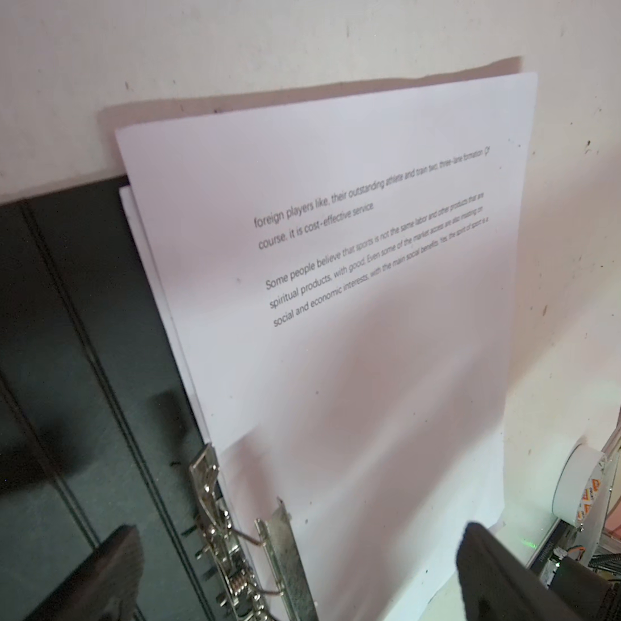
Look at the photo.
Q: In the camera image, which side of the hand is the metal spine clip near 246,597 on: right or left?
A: left
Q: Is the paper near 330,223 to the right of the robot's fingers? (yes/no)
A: yes
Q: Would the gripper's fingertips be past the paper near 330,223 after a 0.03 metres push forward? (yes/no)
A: no
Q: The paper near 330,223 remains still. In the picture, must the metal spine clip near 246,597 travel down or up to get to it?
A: up
